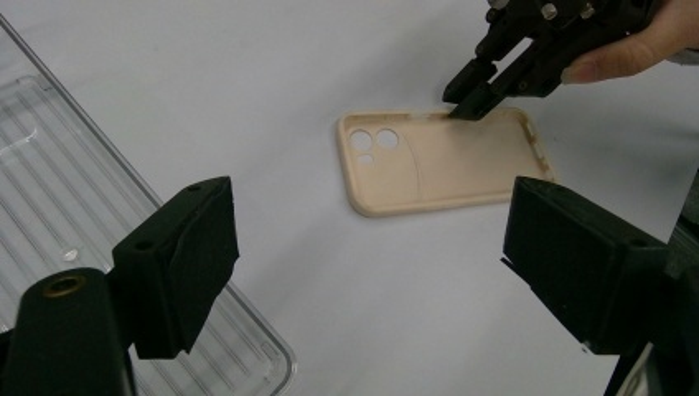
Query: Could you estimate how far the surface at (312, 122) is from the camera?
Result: 10.4 inches
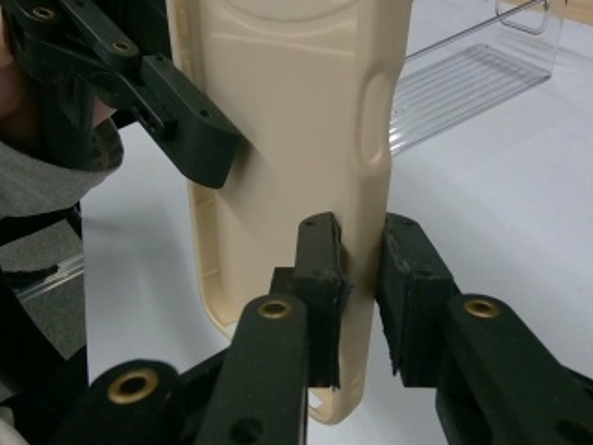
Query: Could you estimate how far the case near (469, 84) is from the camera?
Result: 13.5 inches
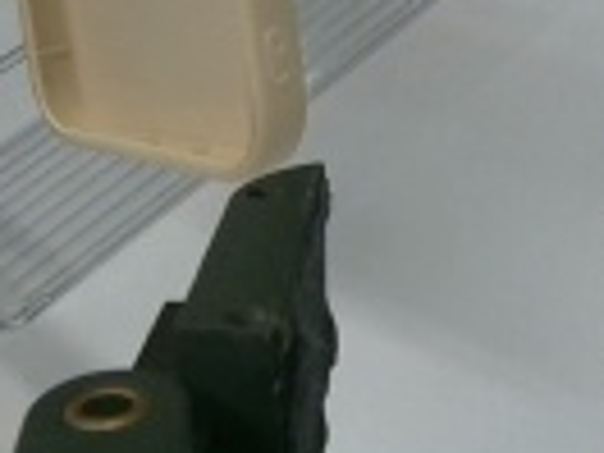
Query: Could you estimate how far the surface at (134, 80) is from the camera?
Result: 8.8 inches
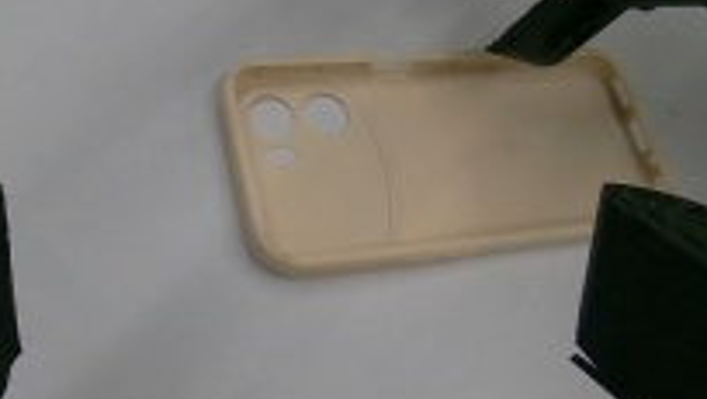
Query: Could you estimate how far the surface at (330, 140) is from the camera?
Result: 10.9 inches
